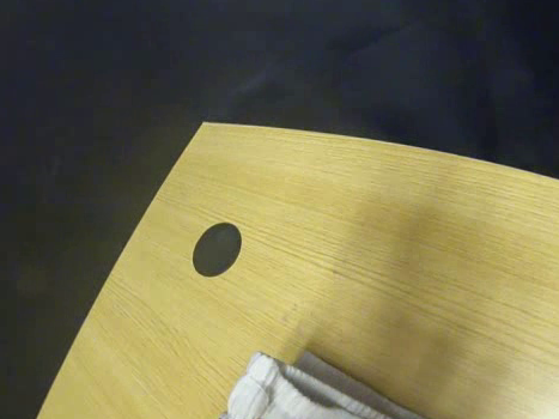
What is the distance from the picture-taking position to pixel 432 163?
266mm

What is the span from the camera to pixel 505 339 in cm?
17.6

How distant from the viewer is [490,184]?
233 mm

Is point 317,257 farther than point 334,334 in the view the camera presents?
Yes

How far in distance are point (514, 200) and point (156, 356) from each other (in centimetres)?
31.3

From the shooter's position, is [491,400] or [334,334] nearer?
[491,400]

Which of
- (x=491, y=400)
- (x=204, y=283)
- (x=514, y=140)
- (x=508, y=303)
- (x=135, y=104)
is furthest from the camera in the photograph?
(x=514, y=140)

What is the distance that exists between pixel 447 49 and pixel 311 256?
0.45 m

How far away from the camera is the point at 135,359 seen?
1.013ft

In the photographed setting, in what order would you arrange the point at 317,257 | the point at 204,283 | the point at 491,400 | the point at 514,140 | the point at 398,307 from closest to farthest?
1. the point at 491,400
2. the point at 398,307
3. the point at 317,257
4. the point at 204,283
5. the point at 514,140

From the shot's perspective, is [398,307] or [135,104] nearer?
[398,307]

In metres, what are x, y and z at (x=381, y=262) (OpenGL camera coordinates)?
(0.068, -0.038, -0.245)

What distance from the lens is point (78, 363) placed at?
35.3 centimetres

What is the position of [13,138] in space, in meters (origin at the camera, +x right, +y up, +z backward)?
(-0.228, 0.081, -0.274)

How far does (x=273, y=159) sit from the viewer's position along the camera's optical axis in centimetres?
35.8

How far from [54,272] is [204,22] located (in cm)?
36.0

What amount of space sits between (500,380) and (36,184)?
1.312 feet

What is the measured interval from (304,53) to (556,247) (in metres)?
0.39

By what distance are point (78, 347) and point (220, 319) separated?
8.45 inches

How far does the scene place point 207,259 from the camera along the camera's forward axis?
1.088ft

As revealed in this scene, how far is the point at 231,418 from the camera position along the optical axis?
0.13 m

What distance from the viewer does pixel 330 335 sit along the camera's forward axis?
233mm

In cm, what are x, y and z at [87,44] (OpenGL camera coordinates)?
(-17.2, 18.5, -30.2)
